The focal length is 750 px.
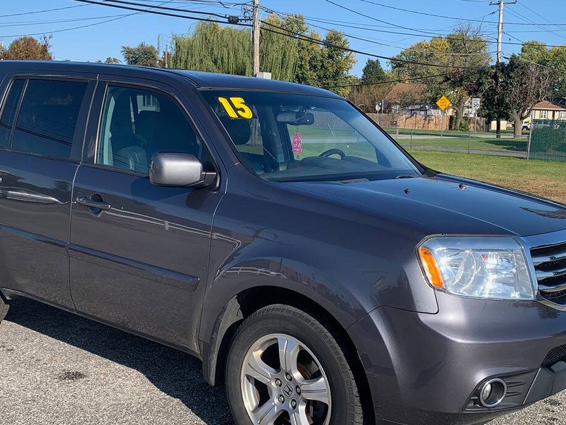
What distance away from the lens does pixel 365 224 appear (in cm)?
335

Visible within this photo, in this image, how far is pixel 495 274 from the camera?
127 inches

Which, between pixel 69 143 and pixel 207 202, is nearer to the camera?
pixel 207 202

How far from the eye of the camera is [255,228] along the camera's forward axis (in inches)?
144

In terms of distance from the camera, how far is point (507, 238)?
3316 mm

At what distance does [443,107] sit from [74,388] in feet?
155

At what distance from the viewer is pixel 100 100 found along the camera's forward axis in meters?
4.57

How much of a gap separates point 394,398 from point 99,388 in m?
2.13

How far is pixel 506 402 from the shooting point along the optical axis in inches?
126

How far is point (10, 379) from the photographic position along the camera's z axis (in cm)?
466

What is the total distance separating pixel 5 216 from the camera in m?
4.93

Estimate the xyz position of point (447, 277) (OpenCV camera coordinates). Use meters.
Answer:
(0.69, 0.27, 3.17)

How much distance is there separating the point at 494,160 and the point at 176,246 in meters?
28.2

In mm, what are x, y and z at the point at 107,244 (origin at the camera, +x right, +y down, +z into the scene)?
(-1008, 183, 4285)

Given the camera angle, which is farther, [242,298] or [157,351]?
[157,351]

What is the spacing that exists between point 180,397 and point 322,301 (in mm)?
1553

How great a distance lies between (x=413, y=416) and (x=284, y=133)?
1973mm

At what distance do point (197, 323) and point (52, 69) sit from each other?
7.19ft

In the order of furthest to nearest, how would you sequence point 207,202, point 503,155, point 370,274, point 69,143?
point 503,155
point 69,143
point 207,202
point 370,274

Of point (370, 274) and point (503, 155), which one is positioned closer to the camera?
point (370, 274)

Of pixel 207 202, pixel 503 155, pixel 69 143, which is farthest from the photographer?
pixel 503 155

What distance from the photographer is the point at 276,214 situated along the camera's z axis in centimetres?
362

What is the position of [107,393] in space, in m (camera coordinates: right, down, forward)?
(-1.05, 1.09, 4.47)
